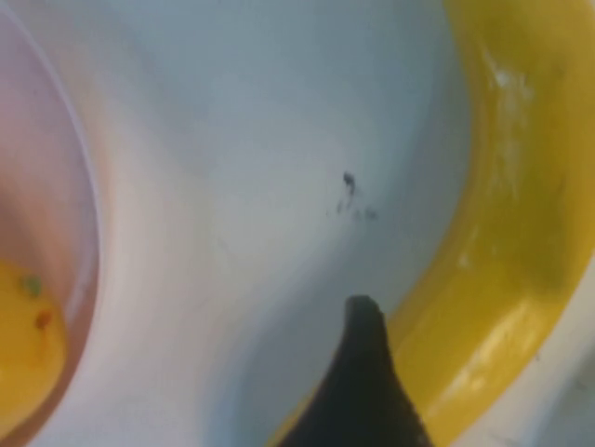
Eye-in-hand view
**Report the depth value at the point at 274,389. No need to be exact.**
19 centimetres

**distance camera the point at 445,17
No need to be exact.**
16 centimetres

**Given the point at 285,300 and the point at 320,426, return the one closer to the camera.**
The point at 320,426

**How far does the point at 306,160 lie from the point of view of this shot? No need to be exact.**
18 centimetres

